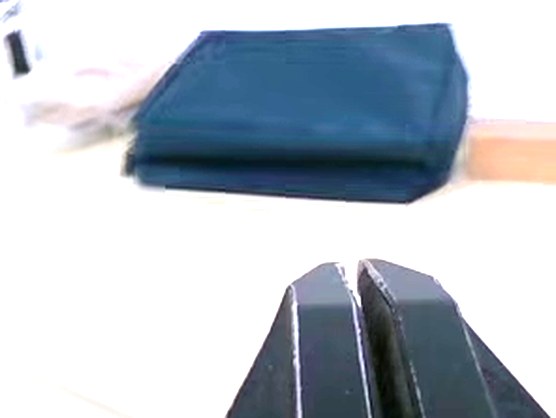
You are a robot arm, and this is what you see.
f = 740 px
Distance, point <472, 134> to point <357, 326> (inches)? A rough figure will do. Approximately 18 inches.
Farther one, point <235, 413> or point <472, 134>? Point <472, 134>.
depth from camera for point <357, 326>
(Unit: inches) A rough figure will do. Approximately 3 inches.
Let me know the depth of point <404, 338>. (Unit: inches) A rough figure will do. Approximately 3 inches.
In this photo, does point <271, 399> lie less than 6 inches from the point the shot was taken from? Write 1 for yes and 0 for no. 1
